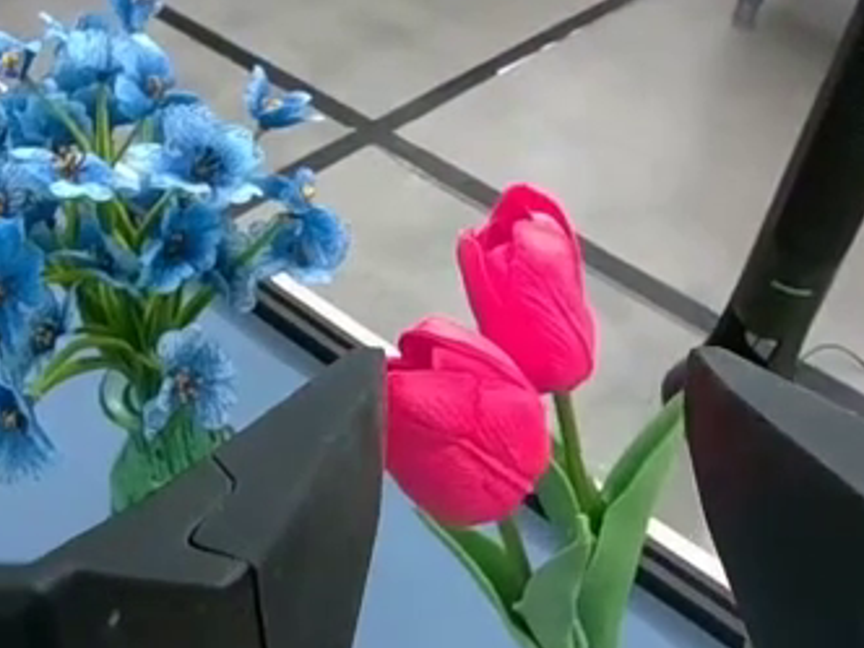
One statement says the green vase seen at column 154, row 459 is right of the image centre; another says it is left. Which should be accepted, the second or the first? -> the second
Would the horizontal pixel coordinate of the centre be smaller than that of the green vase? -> no
